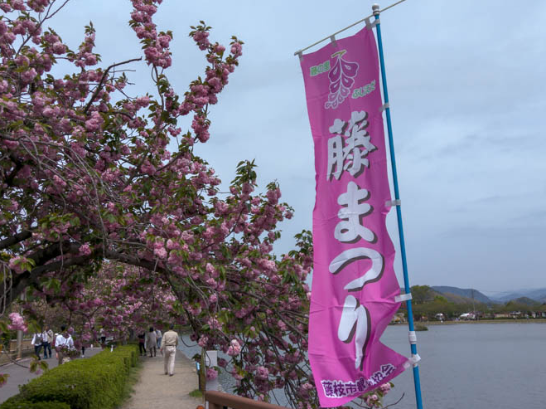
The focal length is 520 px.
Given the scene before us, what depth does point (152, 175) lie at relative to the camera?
21.7 feet

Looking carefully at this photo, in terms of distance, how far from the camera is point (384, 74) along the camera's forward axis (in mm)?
3697

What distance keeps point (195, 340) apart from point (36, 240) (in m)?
2.30

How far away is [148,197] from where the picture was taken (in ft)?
21.2

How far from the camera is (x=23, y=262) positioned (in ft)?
13.8

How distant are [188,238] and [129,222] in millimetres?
713

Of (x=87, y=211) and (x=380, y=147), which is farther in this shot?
(x=87, y=211)

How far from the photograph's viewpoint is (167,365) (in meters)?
20.0

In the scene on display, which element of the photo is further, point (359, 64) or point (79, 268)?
point (79, 268)

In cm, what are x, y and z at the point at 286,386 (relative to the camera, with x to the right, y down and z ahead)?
(16, 217, 626)

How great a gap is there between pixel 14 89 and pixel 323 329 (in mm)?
4657

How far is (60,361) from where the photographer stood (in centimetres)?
1423

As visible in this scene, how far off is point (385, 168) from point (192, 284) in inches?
98.9

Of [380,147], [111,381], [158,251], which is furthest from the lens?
[111,381]

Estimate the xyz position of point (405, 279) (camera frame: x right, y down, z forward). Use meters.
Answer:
(0.83, 0.47, 3.30)

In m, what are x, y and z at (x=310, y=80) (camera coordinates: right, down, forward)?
(0.30, -0.99, 4.14)

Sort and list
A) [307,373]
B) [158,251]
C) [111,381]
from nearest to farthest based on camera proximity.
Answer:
1. [158,251]
2. [307,373]
3. [111,381]

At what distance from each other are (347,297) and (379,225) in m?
0.53

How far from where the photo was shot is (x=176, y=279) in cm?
564

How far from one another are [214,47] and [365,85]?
3.27 m

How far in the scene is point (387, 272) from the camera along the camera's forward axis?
3406 mm

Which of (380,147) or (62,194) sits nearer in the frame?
(380,147)

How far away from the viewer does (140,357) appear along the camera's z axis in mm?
28157
